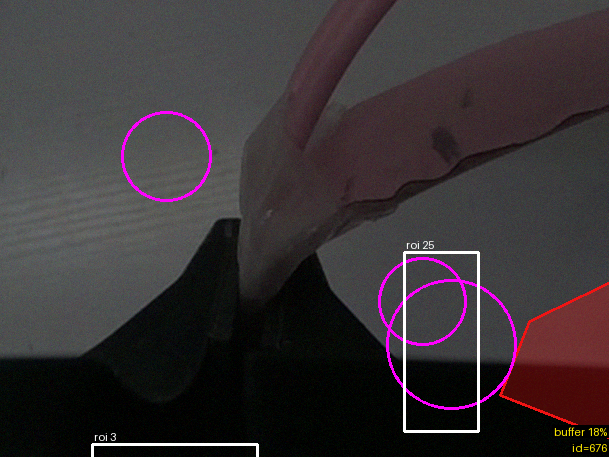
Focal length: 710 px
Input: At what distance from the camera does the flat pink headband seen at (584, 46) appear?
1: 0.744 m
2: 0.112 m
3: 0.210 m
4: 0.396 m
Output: 2
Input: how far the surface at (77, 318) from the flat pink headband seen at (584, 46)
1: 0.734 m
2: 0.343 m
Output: 2
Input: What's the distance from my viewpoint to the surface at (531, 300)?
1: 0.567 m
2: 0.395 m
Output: 2
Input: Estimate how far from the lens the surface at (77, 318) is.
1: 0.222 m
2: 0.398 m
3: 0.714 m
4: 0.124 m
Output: 2
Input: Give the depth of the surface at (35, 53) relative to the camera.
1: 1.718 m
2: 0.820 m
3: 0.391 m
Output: 3
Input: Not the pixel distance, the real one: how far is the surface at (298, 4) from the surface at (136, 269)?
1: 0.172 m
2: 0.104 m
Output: 1
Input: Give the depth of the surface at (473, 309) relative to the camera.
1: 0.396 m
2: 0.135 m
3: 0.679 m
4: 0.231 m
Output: 1
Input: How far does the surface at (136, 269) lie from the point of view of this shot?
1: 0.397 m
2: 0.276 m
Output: 1
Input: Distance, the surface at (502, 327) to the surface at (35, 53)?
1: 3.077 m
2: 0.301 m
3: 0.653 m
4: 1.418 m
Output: 2
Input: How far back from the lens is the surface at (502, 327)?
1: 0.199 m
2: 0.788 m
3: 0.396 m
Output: 3
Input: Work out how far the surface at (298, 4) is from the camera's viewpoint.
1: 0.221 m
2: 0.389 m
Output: 2
